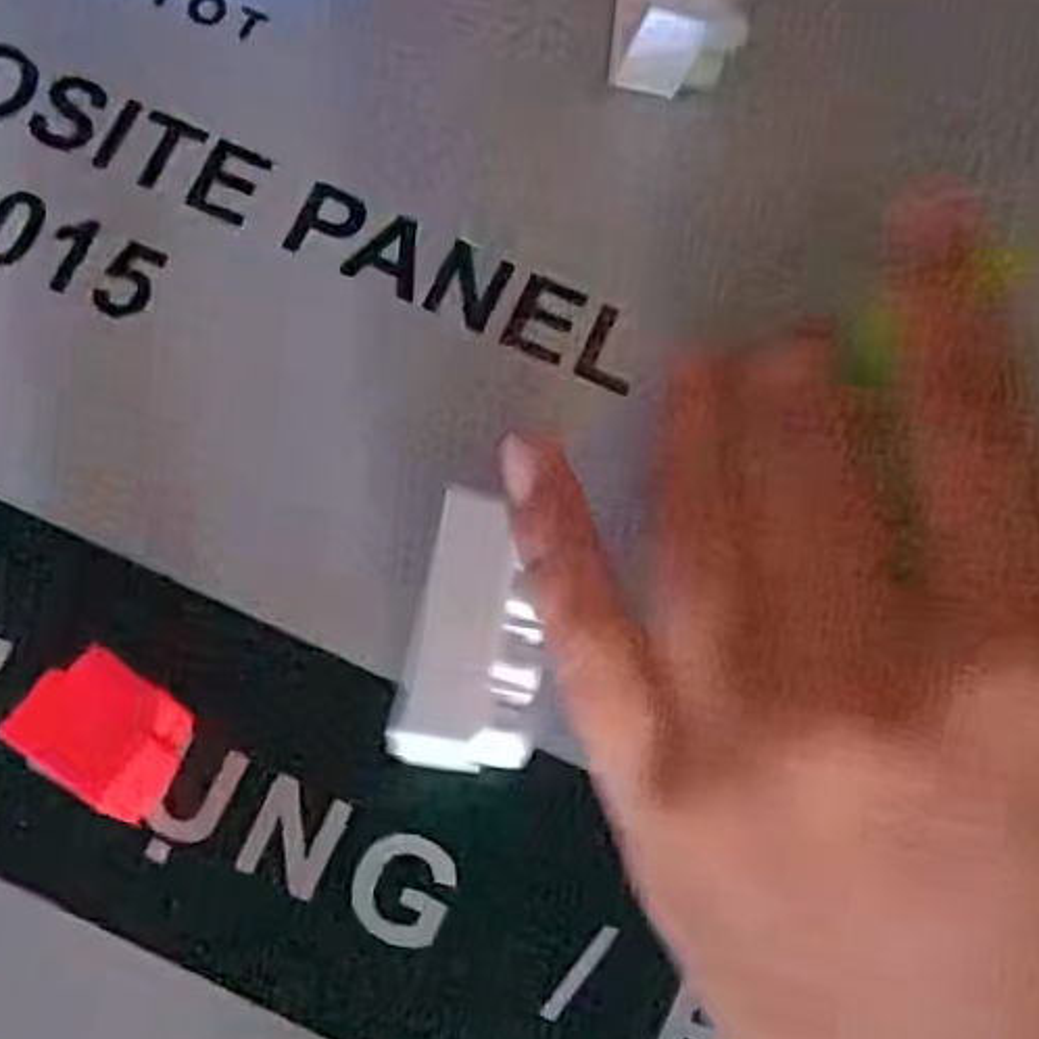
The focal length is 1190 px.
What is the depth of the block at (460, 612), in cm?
18.4
